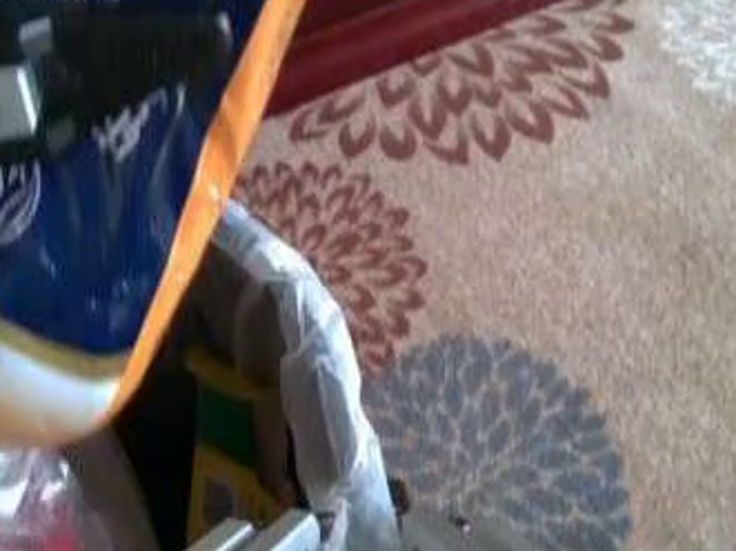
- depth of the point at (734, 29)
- Around 39.3 in.
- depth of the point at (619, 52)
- Around 38.7 in.
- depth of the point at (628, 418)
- Around 25.9 in.
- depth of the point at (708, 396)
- Around 26.3 in.
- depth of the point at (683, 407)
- Around 26.1 in.
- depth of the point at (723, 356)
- Around 27.3 in.
